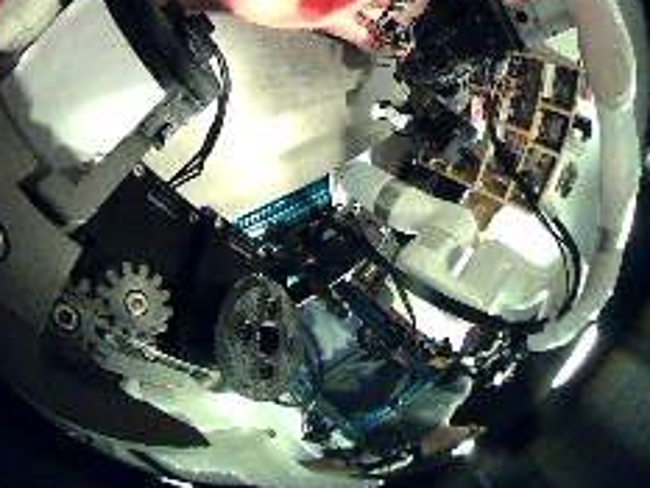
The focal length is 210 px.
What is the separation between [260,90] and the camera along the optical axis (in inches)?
7.24

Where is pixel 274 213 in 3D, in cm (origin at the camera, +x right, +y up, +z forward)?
(-10.9, 6.3, 47.0)

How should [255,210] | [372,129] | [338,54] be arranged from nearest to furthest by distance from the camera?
1. [338,54]
2. [372,129]
3. [255,210]

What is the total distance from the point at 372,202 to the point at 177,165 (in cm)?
38.0

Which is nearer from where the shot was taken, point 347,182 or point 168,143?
point 168,143

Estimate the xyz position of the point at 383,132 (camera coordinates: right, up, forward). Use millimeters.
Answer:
(126, 208, 386)

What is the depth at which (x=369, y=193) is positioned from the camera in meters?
0.462

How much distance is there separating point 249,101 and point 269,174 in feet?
0.364

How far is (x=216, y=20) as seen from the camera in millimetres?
99

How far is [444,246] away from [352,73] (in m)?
0.318

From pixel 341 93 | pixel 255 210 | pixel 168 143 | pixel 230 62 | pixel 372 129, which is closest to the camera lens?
pixel 230 62

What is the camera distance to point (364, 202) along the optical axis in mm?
483

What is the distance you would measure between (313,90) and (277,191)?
159mm

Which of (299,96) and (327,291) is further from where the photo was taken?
(327,291)

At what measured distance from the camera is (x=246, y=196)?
28.5cm

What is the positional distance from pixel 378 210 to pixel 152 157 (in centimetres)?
41.5

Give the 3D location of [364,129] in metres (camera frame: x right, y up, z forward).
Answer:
(0.077, 0.192, 0.342)

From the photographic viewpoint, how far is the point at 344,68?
0.746 ft

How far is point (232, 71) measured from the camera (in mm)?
149

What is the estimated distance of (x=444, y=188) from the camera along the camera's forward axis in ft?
7.823

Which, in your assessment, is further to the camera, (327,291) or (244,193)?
(327,291)

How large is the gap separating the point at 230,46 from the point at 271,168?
17.3 centimetres

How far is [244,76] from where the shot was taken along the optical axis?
16.1 centimetres
